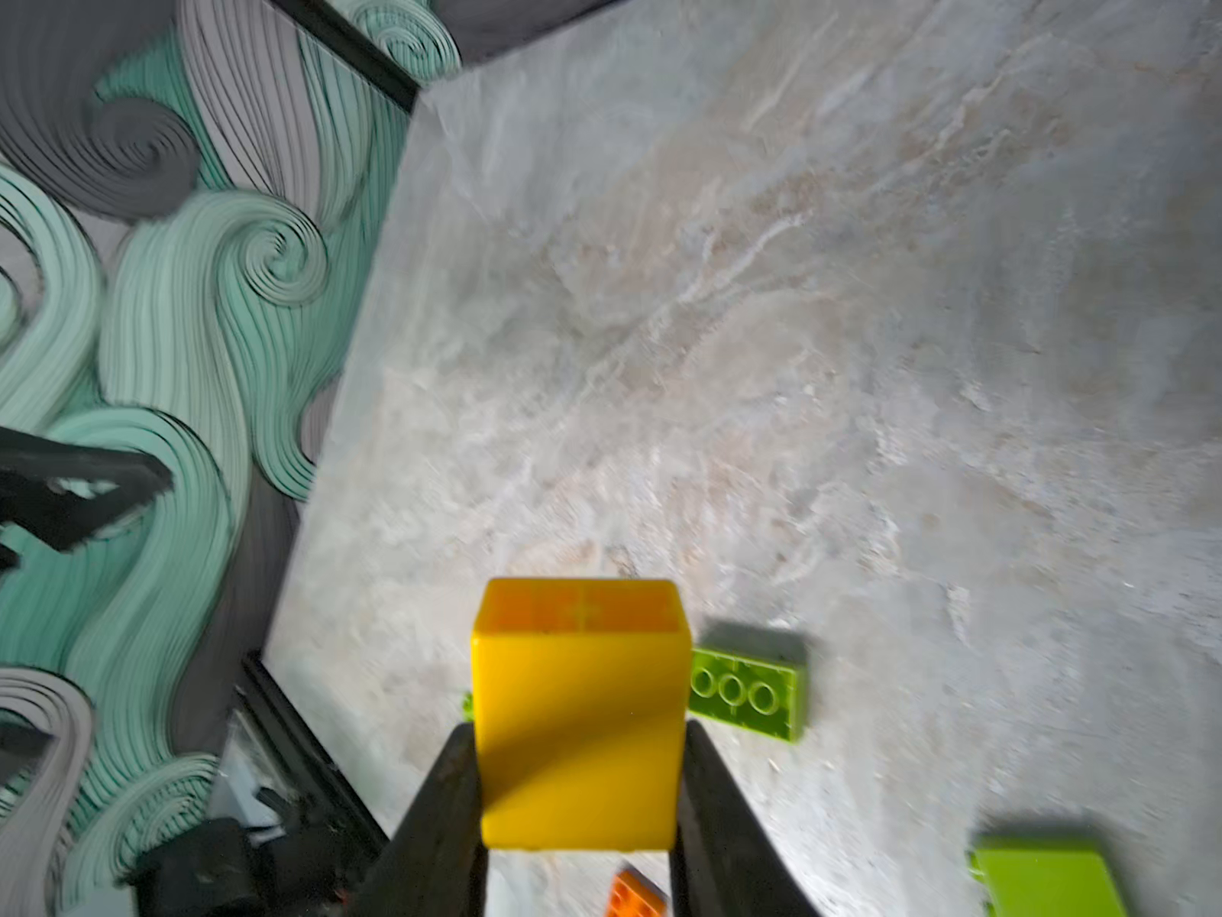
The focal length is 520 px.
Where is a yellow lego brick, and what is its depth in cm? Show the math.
Pixel: (583, 647)
Edge pixels: (474, 713), (684, 715)
Span in the image = √((684 − 474)² + (715 − 713)²) = 210 px
Physical span ≈ 3.2 cm
Depth = focal length × physical span ÷ span in the image = 520 × 3.2 ÷ 210 = 7.9 cm
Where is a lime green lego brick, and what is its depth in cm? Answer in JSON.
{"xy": [746, 692], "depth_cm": 26.2}
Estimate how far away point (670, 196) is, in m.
0.36
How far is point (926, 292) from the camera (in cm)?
25.6
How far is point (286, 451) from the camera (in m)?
0.68
